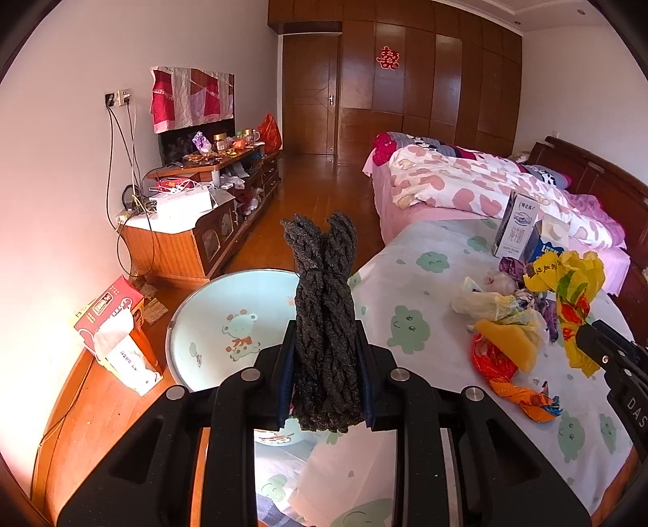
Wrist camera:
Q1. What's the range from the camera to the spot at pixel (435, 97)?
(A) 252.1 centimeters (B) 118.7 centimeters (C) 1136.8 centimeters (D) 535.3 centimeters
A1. A

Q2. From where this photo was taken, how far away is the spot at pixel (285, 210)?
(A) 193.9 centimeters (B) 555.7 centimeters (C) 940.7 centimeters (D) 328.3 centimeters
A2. A

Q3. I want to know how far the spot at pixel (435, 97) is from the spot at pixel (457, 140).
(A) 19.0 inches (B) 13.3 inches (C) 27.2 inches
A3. C

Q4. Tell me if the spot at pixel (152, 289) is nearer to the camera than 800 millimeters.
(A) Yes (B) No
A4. B

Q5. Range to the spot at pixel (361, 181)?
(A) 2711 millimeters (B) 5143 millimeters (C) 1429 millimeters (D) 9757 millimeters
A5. A

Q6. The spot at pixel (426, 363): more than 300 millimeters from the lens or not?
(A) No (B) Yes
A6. A

